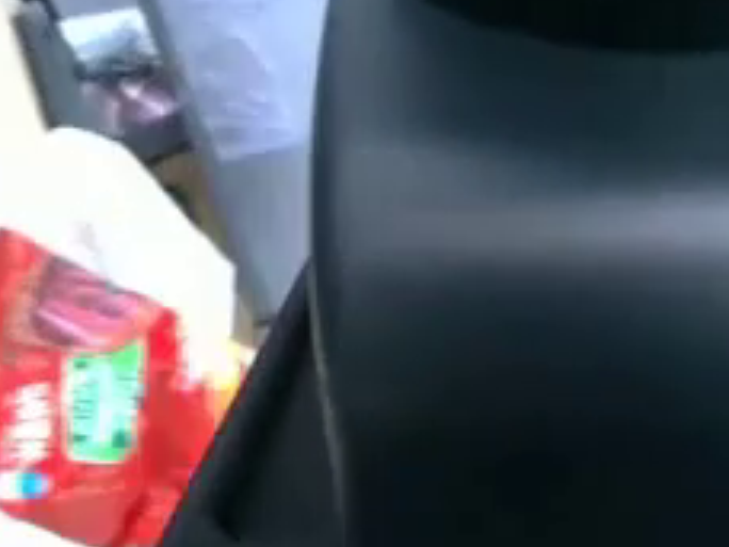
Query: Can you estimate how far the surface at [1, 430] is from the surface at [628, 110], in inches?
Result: 16.0 inches
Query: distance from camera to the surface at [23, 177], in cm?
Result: 50.0 centimeters
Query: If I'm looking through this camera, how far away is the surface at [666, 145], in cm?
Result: 5.3 centimeters
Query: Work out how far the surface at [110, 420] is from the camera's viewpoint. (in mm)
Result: 444 millimeters
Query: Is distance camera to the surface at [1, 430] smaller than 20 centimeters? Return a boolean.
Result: false
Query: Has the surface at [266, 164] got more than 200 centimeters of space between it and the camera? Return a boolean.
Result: false
